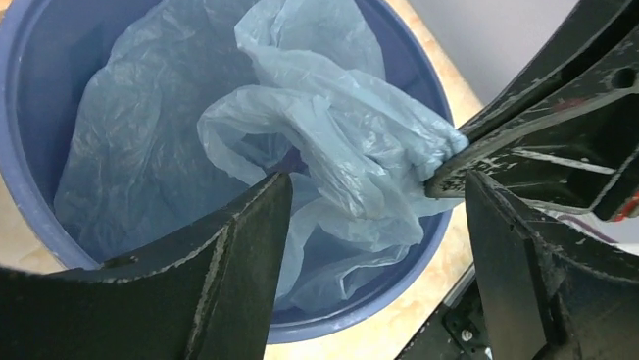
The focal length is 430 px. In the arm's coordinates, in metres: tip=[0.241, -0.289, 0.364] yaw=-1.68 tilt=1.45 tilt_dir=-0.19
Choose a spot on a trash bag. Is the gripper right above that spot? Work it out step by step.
Trash bag: at (239, 92)
Going straight down, the gripper lands at: (365, 188)
Offset right in the image ≈ -0.048 m
Offset up in the image ≈ 0.035 m
Image right, in the arm's axes = (cos(yaw), sin(yaw)) = (cos(-1.68), sin(-1.68)) = (-0.109, -0.994)
Image up, in the arm's axes = (-sin(yaw), cos(yaw)) = (0.994, -0.109)
Move = offset right × image right + offset up × image up = -0.048 × (-0.109, -0.994) + 0.035 × (0.994, -0.109) = (0.040, 0.044) m
Goal = tip + move = (0.241, -0.289) + (0.040, 0.044) = (0.281, -0.245) m
Length of the move = √(0.040² + 0.044²) = 0.059 m
Lined up (within 0.02 m)? 0.059 ≥ 0.02, so no
